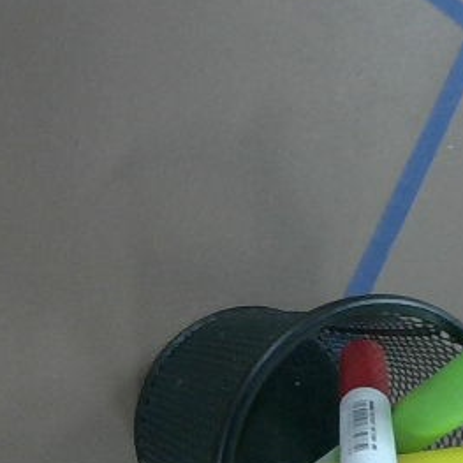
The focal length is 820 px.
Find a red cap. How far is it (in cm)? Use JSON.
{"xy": [361, 361], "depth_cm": 21.4}
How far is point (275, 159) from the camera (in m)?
0.292
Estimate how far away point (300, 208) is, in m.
0.295
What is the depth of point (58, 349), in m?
0.259
